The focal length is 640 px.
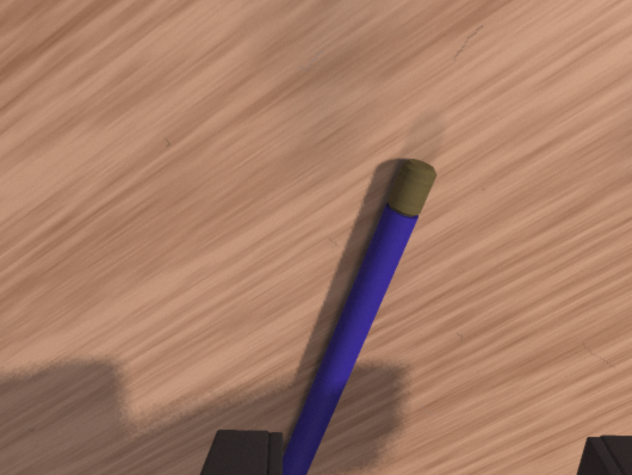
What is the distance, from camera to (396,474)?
0.579ft

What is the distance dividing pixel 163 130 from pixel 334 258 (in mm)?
48

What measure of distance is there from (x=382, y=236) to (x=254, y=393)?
0.182 ft

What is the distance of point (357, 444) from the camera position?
6.76 inches

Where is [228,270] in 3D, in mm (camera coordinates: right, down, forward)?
(-20, 8, 148)

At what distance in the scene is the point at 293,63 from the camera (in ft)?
0.421

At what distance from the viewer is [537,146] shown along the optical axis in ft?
0.452

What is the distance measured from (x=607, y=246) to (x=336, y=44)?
0.077 m

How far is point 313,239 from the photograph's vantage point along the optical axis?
0.477 feet

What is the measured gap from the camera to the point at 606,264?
15.1cm

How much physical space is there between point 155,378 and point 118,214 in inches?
1.79

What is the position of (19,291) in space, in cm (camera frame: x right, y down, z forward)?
(-7.0, 1.3, 14.8)

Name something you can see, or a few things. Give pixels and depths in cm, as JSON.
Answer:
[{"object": "pen", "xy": [357, 319], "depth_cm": 14.6}]

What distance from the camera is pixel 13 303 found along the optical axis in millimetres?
150

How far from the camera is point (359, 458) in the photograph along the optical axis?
174mm
